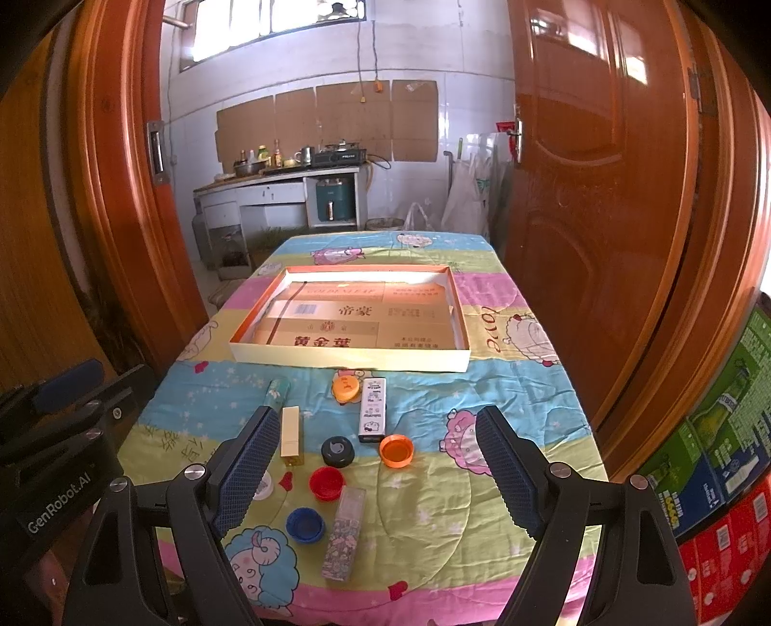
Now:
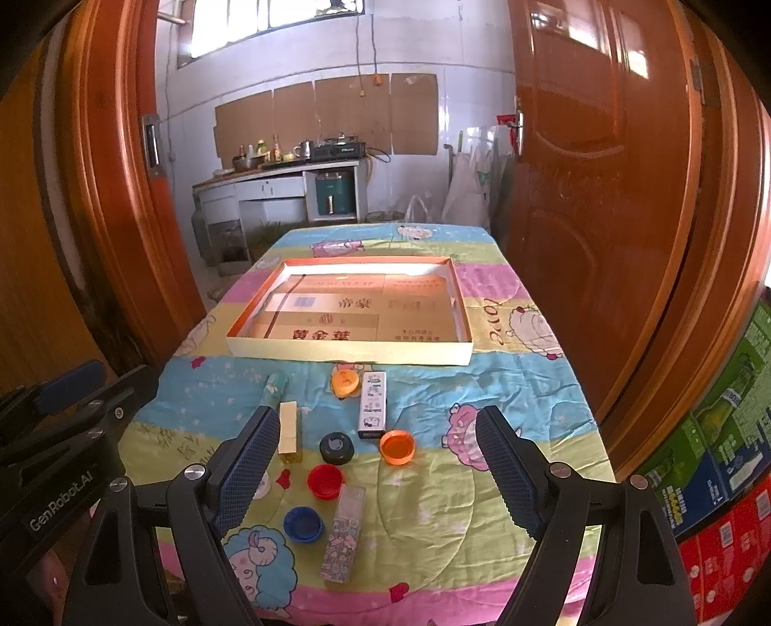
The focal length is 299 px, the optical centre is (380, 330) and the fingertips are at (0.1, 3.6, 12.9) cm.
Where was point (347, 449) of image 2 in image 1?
[348, 452]
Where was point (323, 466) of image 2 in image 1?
[324, 468]
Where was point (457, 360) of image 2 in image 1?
[454, 367]
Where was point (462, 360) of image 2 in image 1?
[460, 367]
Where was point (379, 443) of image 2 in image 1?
[379, 447]
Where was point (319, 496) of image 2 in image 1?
[320, 497]
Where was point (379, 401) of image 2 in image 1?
[379, 406]
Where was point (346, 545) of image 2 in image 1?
[347, 544]
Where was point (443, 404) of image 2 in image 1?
[441, 409]
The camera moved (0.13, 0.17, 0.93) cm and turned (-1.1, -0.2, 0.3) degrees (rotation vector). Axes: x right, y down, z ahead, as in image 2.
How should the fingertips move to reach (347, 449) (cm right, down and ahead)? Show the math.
In image 1: (348, 452)
Lens distortion: small
Corrected for the turn = (348, 452) rotated by (1.1, 0.2, -0.3) degrees = (350, 445)
Parallax in y = 445 - 449 = -4 px, too small to triangulate
Estimated depth ≈ 24.0 cm
Right of the camera ≈ -2.8 cm
Down from the camera ≈ 10.2 cm
From the fingertips = (right, down, depth) - fingertips = (-2.8, 10.2, 24.0) - (0.1, 3.6, 12.9) = (-2.9, 6.6, 11.1) cm
Would the fingertips close on that exact spot? no
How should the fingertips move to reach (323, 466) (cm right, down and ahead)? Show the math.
In image 1: (324, 468)
Lens distortion: small
Corrected for the turn = (324, 468) rotated by (1.1, 0.2, -0.3) degrees = (326, 461)
Parallax in y = 461 - 466 = -5 px, too small to triangulate
Estimated depth ≈ 22.7 cm
Right of the camera ≈ -4.7 cm
Down from the camera ≈ 11.4 cm
From the fingertips = (right, down, depth) - fingertips = (-4.7, 11.4, 22.7) - (0.1, 3.6, 12.9) = (-4.8, 7.8, 9.8) cm
Would the fingertips close on that exact spot? no
